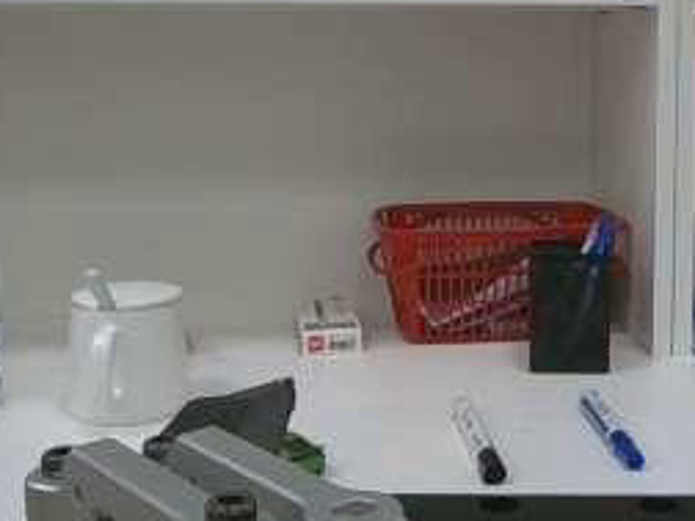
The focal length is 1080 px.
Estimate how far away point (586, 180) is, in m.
1.230
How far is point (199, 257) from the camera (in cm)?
116.9
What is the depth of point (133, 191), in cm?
115.1
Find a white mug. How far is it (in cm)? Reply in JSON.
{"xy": [131, 351], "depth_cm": 81.4}
